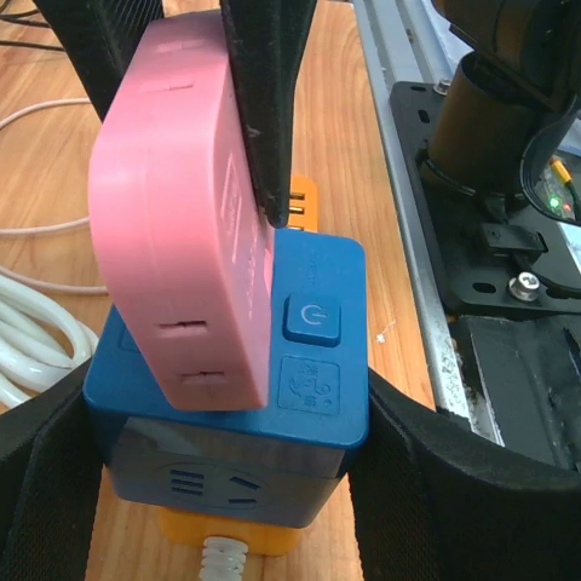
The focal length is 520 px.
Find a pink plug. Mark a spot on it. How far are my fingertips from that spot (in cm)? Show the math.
Where the fingertips would meet: at (229, 361), depth ≈ 14.9 cm
Pink plug: at (182, 233), depth ≈ 6.3 cm
Forward = object depth - fingertip depth = 6.3 - 14.9 = -8.6 cm
Right of the fingertips ≈ -0.5 cm
Down from the fingertips ≈ -2.6 cm
Distance = sqrt(forward^2 + right^2 + down^2) = sqrt((-8.6)^2 + (-0.5)^2 + (-2.6)^2) = 9.0 cm
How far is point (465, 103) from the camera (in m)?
0.255
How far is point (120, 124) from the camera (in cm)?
6.8
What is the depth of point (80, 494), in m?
0.108
